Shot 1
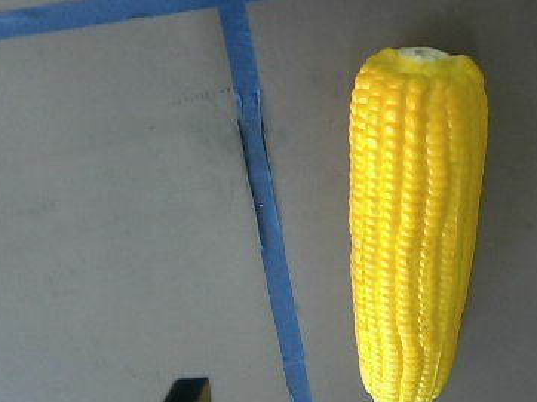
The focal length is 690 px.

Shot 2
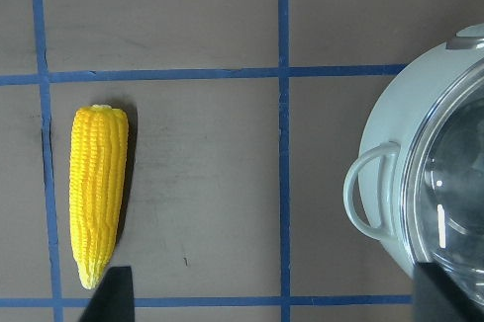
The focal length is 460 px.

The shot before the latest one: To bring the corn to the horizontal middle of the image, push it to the left.
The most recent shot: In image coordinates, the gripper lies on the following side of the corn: right.
